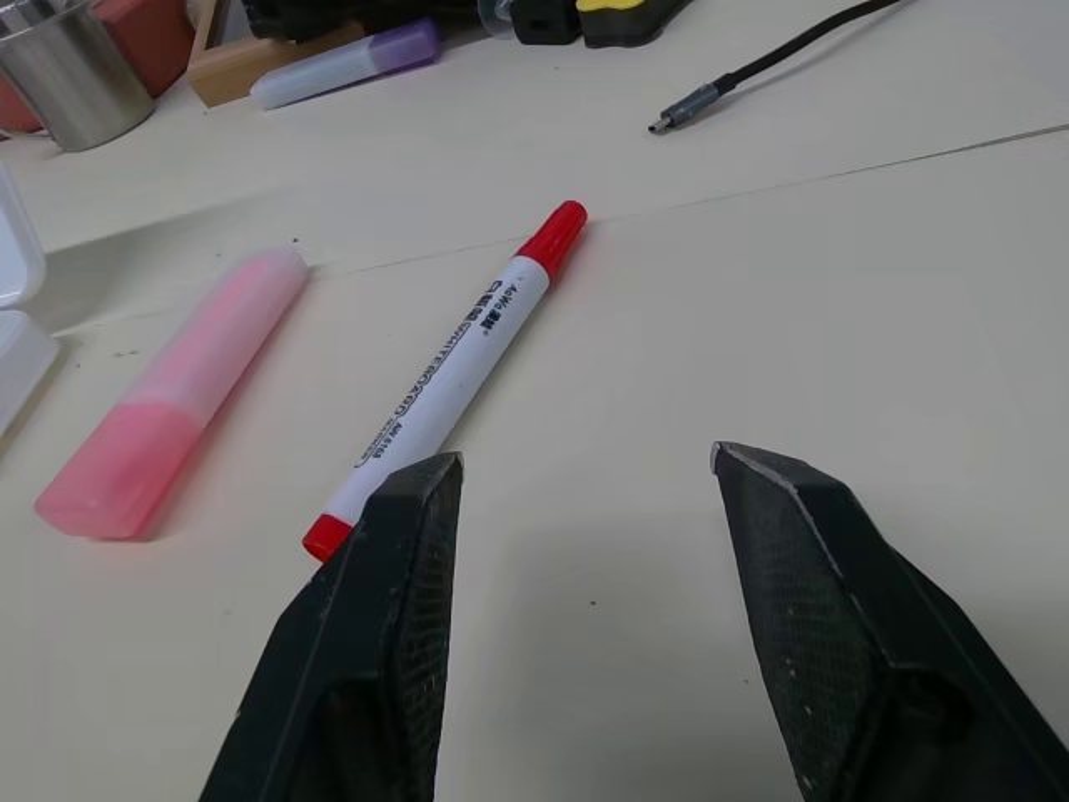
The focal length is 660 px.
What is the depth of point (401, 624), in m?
0.064
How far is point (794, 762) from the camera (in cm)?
7.7
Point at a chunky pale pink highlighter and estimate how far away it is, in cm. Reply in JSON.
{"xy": [171, 395], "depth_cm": 19.7}
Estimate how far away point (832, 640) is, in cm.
6.6
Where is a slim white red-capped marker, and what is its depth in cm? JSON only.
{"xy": [450, 378], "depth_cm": 17.2}
